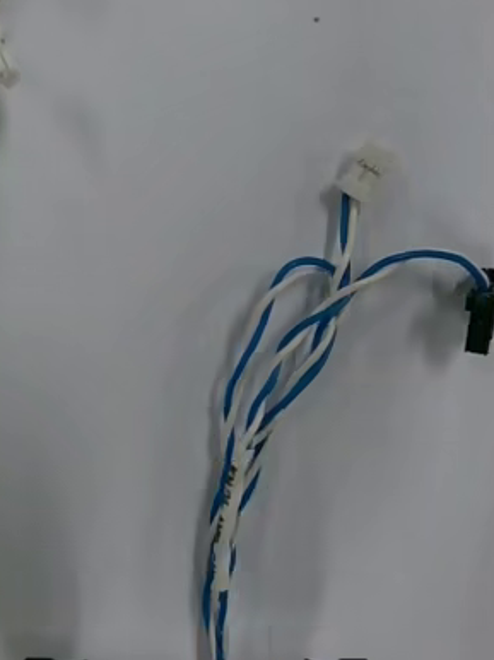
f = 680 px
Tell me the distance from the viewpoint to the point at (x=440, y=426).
Roughly 11.2 centimetres from the viewpoint.
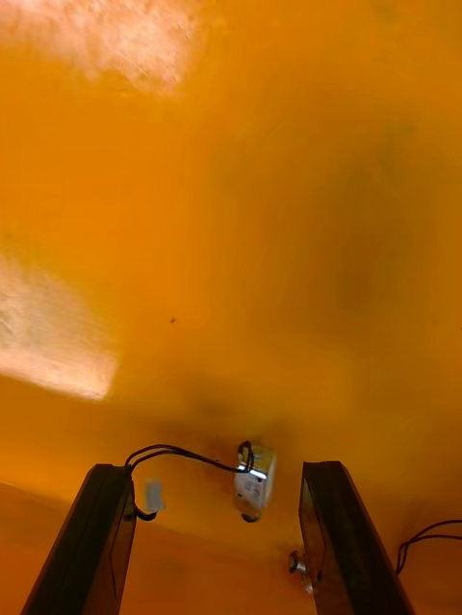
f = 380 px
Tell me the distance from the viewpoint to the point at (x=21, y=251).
Roughly 10.1 centimetres from the viewpoint.
